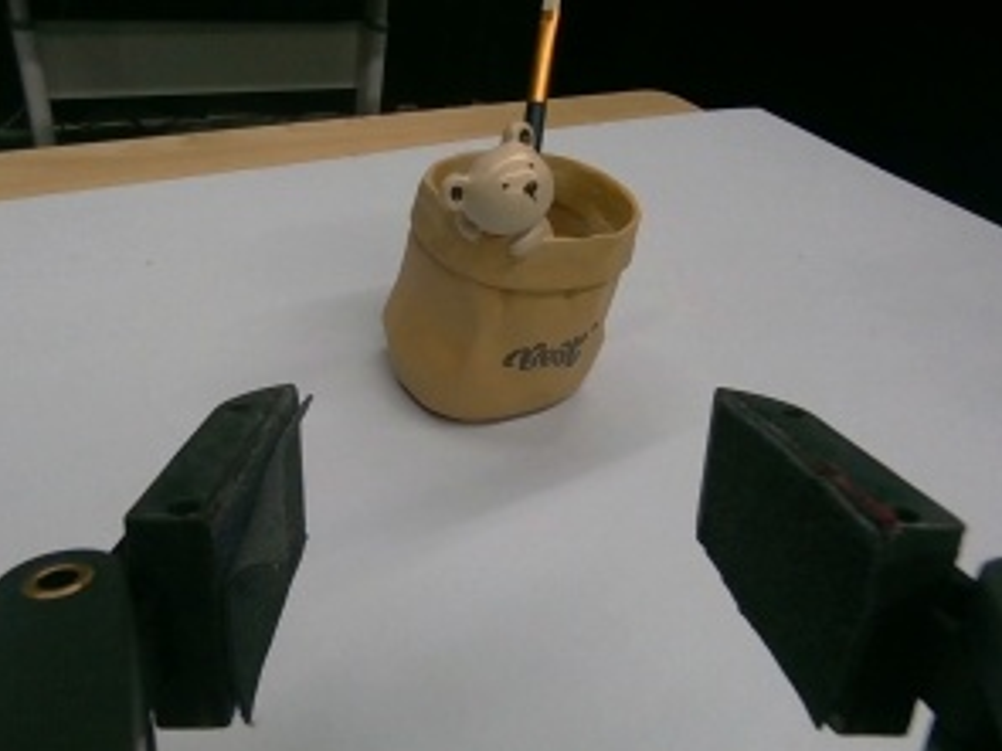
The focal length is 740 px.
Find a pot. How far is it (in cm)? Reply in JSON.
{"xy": [511, 307], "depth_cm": 24.4}
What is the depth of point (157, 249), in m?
0.335
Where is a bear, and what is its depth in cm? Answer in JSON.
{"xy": [501, 188], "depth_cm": 21.2}
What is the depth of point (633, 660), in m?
0.212
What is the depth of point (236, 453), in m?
0.082
